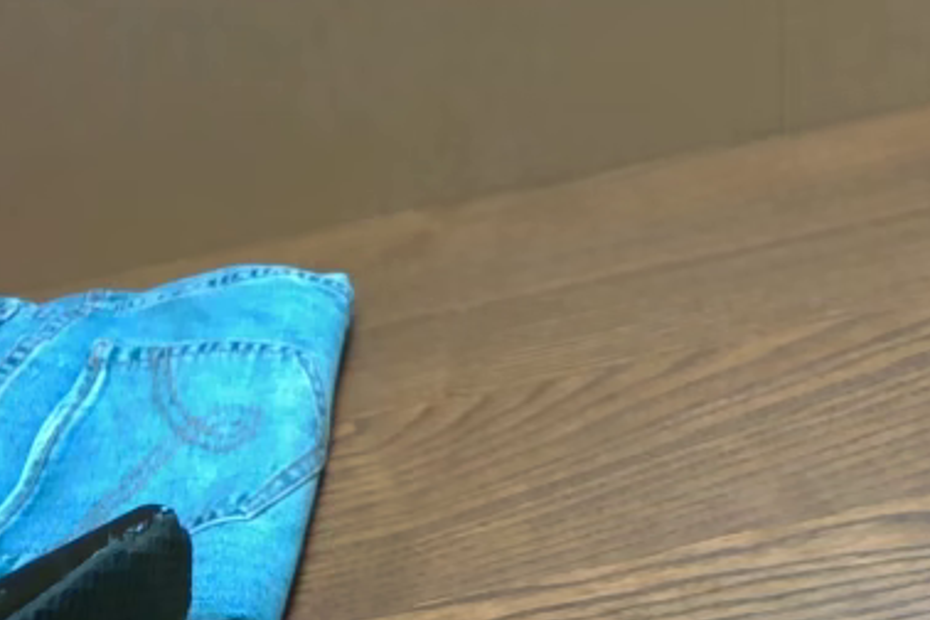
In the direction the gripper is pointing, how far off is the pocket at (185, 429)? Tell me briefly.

21.8 cm ahead.

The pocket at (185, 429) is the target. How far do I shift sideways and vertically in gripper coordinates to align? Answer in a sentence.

The in-plane displacement from the gripper axis to the pocket at (185, 429) amounts to 17.3 cm to the left and 14.9 cm down.

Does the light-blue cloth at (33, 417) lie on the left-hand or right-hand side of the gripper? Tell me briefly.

Left, judging by the image.

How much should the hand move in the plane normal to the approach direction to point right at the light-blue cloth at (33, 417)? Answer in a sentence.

It's 25.0 cm to the left and 15.1 cm down in the gripper's frame.

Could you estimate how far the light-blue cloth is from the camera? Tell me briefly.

Looks like 36.8 cm.

